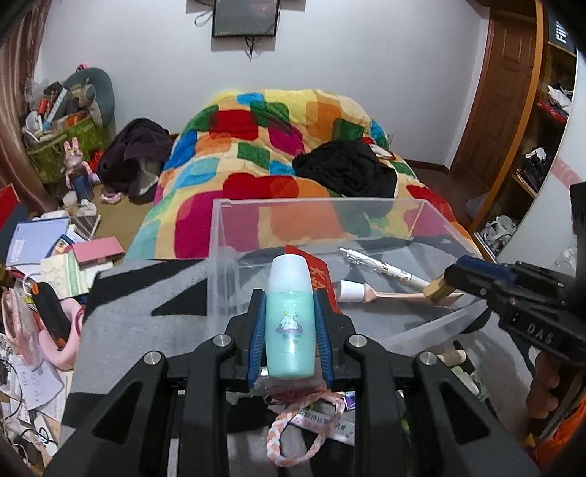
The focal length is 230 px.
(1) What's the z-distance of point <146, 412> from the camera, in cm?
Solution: Close to 4.1 centimeters.
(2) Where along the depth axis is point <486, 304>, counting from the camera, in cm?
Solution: Maybe 14.3 centimeters.
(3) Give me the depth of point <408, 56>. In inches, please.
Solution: Roughly 49.4 inches from the viewpoint.
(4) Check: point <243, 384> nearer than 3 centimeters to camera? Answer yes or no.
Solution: No.
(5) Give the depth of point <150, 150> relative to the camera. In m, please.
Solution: The depth is 0.668 meters.
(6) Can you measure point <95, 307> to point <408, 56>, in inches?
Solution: The distance is about 85.7 inches.
